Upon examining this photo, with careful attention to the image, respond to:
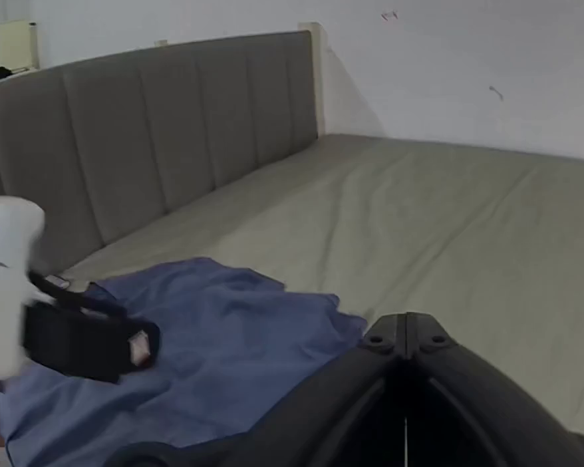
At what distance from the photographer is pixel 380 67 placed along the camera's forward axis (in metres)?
1.053

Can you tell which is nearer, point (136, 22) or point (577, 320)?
point (577, 320)

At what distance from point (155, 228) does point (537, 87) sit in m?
0.999

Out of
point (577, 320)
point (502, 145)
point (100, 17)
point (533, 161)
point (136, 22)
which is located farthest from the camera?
point (100, 17)

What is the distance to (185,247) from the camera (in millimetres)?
691

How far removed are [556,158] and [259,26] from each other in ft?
3.651

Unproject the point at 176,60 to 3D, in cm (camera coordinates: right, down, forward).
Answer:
(-26.9, -35.5, 75.1)

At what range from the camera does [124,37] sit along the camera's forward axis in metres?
1.844

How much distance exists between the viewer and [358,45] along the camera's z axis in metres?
1.063

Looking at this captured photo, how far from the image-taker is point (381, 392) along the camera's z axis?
0.269ft

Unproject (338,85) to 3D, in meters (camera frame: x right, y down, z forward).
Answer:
(0.141, -0.485, 1.174)

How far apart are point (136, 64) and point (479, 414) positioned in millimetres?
799

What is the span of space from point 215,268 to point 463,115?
0.811 meters

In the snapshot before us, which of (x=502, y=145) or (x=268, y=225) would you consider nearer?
(x=268, y=225)

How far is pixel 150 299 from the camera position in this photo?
20.87 inches

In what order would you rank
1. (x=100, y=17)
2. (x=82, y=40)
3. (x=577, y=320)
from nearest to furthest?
(x=577, y=320)
(x=100, y=17)
(x=82, y=40)

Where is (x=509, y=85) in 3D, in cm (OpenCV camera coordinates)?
(57.8, -39.5, 84.0)

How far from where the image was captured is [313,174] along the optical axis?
920mm

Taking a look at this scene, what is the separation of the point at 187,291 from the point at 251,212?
0.936ft

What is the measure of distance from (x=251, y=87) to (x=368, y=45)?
0.403 metres

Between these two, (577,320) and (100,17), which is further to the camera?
(100,17)

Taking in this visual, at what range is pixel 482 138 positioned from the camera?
962mm

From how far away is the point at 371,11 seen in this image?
3.226ft
